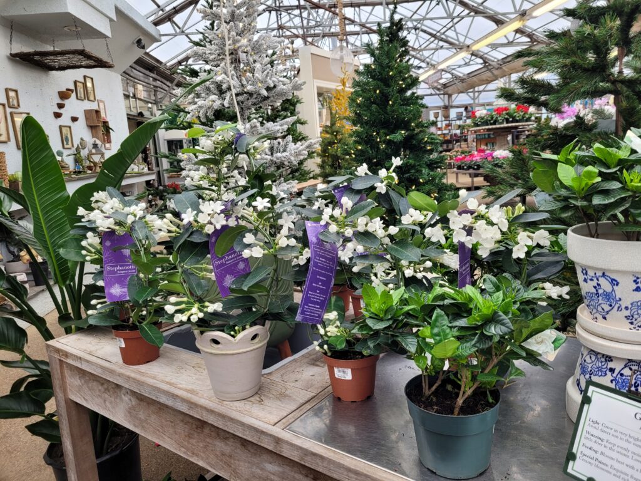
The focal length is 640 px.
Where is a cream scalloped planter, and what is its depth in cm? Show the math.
Position in the image: (234, 361)
Opposite edges: (233, 337), (234, 400)
Size in pixels = sqrt((234 - 233)^2 + (400 - 337)^2) = 63 px
Real size: about 13.1 cm
Distance = focal length * real size / size in pixels = 640 * 13.1 / 63 = 133.1 cm
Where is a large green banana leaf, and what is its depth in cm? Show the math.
Position in the image: (46, 196)
Opposite edges: (30, 115), (62, 285)
Size in pixels = sqrt((62 - 30)^2 + (285 - 115)^2) = 173 px
Real size: about 48.3 cm
Distance = focal length * real size / size in pixels = 640 * 48.3 / 173 = 178.7 cm
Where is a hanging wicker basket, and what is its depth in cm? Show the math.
Position in the image: (63, 59)
Opposite edges: (9, 54), (112, 64)
Size in pixels = sqrt((112 - 9)^2 + (64 - 54)^2) = 103 px
Real size: about 79.6 cm
Distance = focal length * real size / size in pixels = 640 * 79.6 / 103 = 494.6 cm
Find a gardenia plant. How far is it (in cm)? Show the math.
Position in the image: (481, 339)
Opposite edges: (419, 368), (549, 310)
Size in pixels = sqrt((549 - 419)^2 + (368 - 310)^2) = 142 px
Real size: about 24.3 cm
Distance = focal length * real size / size in pixels = 640 * 24.3 / 142 = 109.5 cm
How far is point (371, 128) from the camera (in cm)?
372.7
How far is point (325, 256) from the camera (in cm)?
129.4
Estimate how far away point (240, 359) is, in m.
1.322
